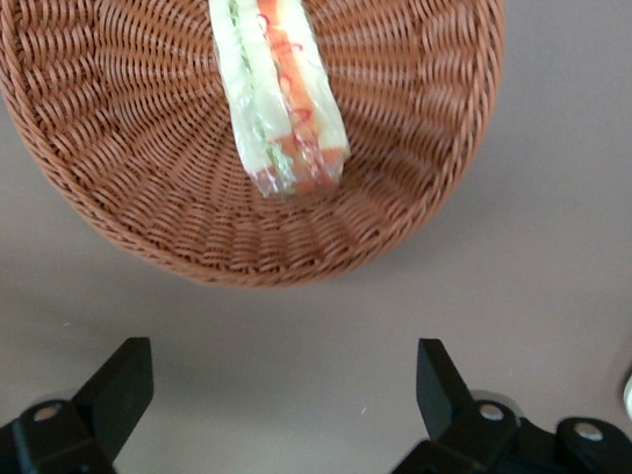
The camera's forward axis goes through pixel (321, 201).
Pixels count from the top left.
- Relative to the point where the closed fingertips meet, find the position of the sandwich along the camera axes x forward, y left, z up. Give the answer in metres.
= (0.046, 0.008, 0.104)
